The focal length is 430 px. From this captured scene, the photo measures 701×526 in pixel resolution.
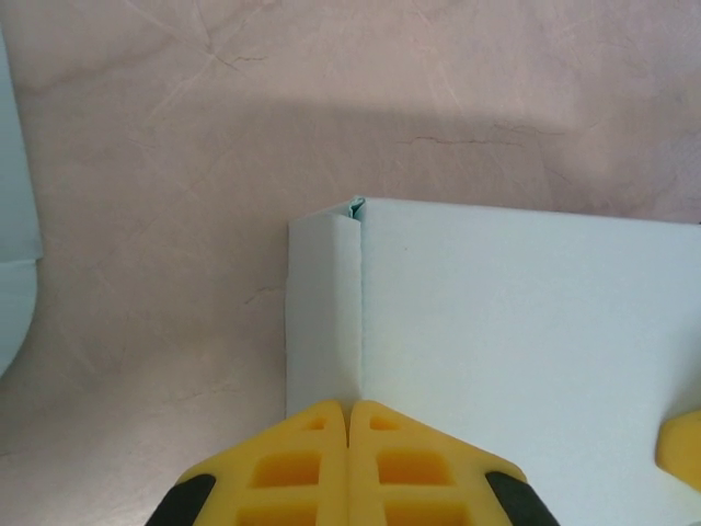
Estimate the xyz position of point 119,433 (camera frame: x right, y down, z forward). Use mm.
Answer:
(-54, 40, 102)

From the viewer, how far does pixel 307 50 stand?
0.418 ft

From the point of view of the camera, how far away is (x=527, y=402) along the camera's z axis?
0.131 metres

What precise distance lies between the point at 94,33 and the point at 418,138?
102 mm

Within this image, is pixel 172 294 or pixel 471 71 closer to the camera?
pixel 172 294

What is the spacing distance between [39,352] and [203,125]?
2.56 inches

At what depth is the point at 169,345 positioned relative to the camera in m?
0.108

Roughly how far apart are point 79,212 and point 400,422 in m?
0.083

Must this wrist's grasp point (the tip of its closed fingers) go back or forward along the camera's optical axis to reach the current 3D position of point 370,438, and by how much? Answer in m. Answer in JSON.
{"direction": "back", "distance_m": 0.019}

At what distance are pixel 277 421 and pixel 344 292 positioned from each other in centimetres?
5.1

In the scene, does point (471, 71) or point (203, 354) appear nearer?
point (203, 354)

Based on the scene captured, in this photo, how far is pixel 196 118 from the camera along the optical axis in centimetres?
11.0

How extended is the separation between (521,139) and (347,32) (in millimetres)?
97

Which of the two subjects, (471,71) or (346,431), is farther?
(471,71)

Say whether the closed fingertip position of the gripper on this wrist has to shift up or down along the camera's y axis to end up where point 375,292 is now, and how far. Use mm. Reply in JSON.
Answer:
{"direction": "up", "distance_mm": 28}

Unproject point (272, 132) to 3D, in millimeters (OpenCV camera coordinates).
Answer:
(-20, -38, 122)

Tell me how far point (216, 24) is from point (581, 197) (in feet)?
0.631

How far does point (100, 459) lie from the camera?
10.0cm

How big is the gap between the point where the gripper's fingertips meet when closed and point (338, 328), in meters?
0.022

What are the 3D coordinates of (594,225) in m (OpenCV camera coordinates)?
(0.083, -0.013, 0.142)

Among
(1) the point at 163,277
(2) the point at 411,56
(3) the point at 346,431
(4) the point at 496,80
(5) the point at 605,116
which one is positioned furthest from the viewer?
(5) the point at 605,116

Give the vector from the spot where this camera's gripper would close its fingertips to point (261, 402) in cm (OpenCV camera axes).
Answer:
(-2.5, 0.4, 3.0)

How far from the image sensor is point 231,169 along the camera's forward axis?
11.6 centimetres

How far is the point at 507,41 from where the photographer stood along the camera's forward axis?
0.182 metres

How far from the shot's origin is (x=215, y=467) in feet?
0.216

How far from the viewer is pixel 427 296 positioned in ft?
0.379

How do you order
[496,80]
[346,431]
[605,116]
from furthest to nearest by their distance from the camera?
[605,116] > [496,80] > [346,431]
